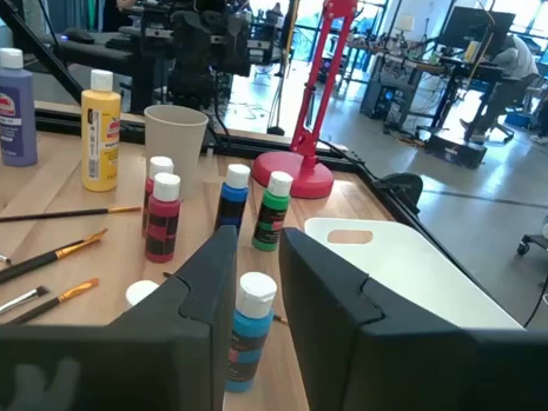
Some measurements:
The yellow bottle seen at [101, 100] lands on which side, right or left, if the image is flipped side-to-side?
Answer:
Right.
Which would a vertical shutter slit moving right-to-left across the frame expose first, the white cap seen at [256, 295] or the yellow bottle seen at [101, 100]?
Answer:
The white cap.
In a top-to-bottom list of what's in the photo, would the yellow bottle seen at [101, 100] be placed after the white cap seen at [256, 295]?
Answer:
No.
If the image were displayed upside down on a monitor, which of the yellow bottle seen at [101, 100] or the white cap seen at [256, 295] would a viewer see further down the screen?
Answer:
The yellow bottle.
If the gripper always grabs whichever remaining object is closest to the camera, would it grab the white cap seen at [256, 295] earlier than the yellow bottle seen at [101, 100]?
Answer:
Yes.
